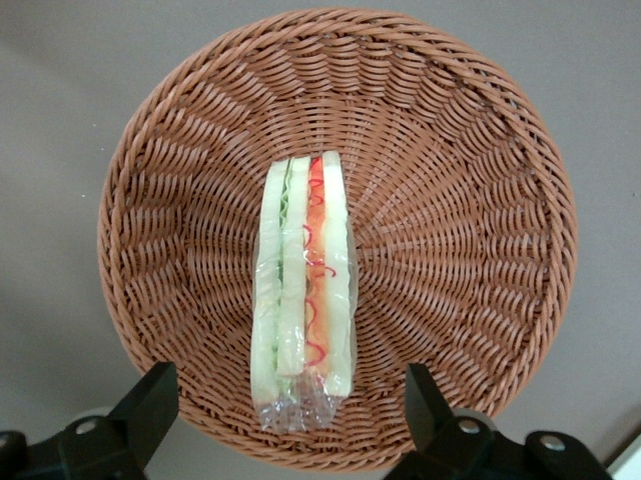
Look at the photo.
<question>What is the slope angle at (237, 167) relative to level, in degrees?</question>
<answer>3</answer>
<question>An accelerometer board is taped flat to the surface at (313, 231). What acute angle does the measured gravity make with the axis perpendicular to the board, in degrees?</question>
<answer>41</answer>
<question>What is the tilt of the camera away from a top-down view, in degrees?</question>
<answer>11</answer>
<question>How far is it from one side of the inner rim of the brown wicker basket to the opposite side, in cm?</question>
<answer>27.1</answer>
